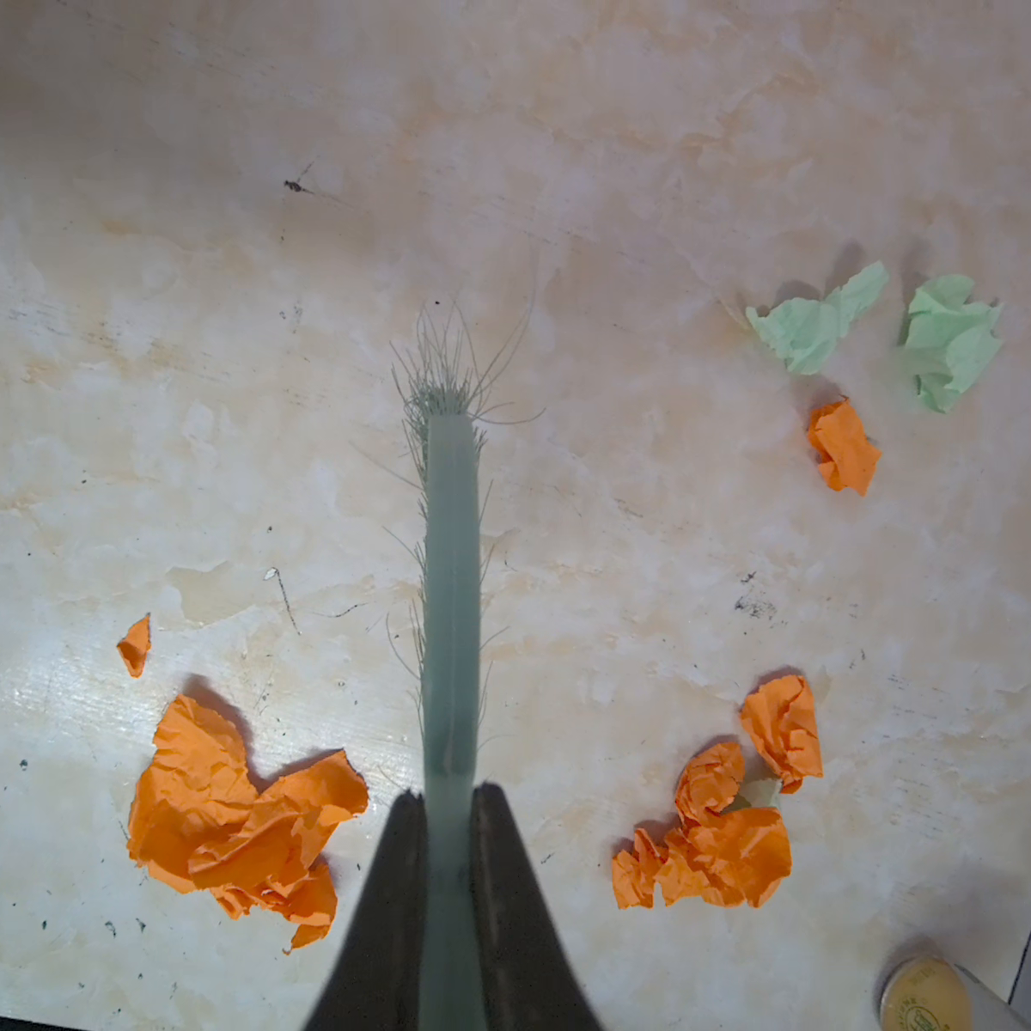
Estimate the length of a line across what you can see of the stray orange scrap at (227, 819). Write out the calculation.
True size ≈ 9.5 cm
Opposite edges: (137, 788), (319, 852)
Size in the image = √((319 - 137)² + (852 - 788)²) = 193 px
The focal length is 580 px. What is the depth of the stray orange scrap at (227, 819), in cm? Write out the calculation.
Distance = focal length · true size / size in the image = 580 · 9.5 / 193 = 28.5 cm
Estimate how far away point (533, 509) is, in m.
0.31
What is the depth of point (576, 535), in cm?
31.5
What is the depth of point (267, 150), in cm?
28.1
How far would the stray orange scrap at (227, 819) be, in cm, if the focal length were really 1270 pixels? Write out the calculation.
Distance = focal length · true size / size in the image = 1270 · 9.5 / 193 = 62.5 cm
